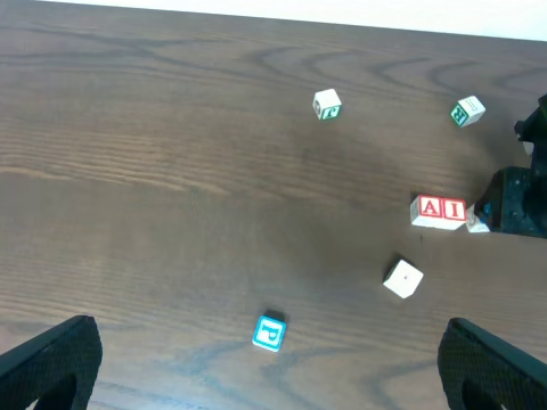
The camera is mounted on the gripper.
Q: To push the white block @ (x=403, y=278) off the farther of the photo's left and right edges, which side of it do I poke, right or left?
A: right
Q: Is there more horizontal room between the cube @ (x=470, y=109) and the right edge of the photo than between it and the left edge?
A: no
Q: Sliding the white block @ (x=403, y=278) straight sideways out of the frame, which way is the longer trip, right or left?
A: left
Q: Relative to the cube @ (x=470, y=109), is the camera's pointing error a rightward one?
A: no
